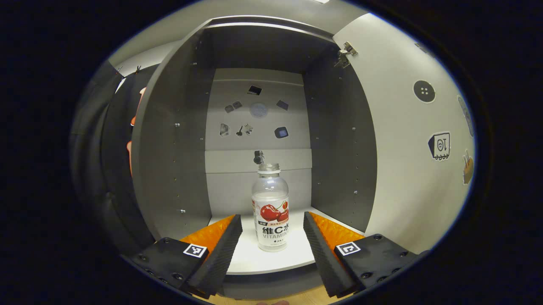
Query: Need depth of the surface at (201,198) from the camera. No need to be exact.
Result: The camera is separated from the surface at (201,198) by 31 centimetres.
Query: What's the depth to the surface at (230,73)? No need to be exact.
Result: Along the camera's viewing axis, the surface at (230,73) is 43 centimetres out.
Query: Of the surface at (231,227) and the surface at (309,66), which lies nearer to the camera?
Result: Checking the surface at (231,227) against the surface at (309,66), the one with less depth is the surface at (231,227).
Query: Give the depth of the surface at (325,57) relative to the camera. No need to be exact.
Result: The camera sees the surface at (325,57) at a depth of 30 centimetres.
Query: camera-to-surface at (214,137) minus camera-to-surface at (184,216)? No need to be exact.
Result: The range offset of the surface at (214,137) beyond the surface at (184,216) is 22 centimetres.
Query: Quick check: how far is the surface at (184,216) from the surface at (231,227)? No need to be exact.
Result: The vector from the surface at (184,216) to the surface at (231,227) has a length of 14 centimetres.
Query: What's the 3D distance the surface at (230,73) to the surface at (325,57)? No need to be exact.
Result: As the crow flies, the surface at (230,73) to the surface at (325,57) is 36 centimetres.
